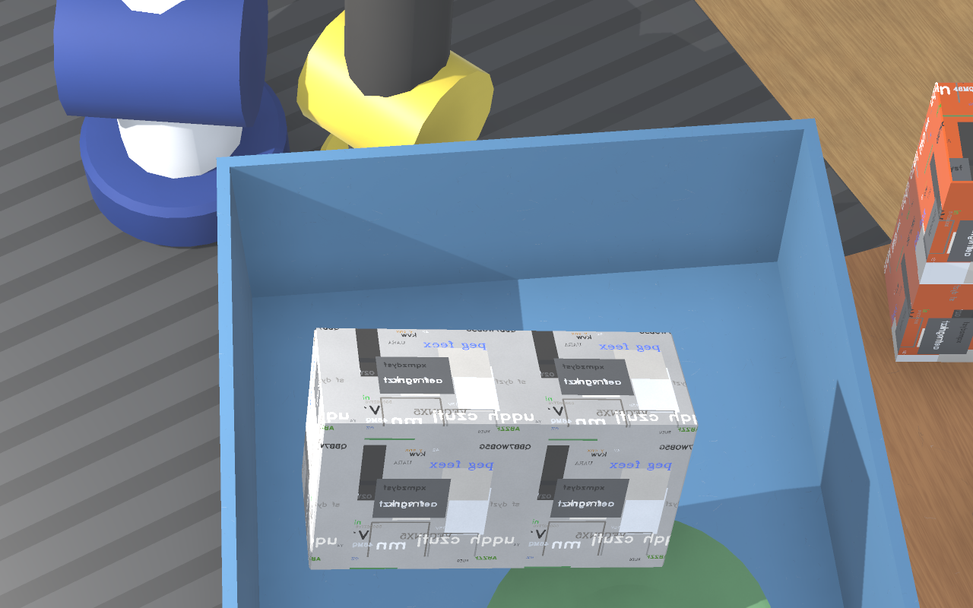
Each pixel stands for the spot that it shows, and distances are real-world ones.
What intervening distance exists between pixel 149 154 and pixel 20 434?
6.47 inches

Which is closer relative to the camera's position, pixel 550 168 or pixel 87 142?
pixel 550 168

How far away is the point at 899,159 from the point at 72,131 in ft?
4.145

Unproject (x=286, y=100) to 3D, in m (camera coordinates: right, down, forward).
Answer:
(-0.116, -0.118, 1.209)

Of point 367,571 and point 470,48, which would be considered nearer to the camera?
point 367,571

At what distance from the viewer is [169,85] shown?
1055 millimetres

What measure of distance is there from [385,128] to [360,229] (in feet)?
0.197

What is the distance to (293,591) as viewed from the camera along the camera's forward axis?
3.390ft

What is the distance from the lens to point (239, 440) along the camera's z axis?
97.3 cm

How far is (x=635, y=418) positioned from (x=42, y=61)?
1.596 ft

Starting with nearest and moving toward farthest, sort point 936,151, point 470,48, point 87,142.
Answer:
1. point 936,151
2. point 87,142
3. point 470,48

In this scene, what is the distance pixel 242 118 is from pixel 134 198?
0.093 metres

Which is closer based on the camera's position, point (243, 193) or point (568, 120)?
point (243, 193)

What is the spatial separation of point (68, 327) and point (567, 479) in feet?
1.081

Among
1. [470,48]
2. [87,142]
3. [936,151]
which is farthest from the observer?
[470,48]

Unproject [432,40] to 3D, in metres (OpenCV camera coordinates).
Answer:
(-0.026, -0.130, 1.030)

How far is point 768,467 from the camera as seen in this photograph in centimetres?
107.2

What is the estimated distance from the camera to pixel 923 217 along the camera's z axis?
1.038 meters

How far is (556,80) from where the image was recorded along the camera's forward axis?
1217mm

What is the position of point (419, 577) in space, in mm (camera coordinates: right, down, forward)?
(-33, 136, 1038)

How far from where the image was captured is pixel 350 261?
1109mm

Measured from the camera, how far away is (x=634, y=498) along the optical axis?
947 millimetres

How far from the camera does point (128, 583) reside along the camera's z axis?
1039mm
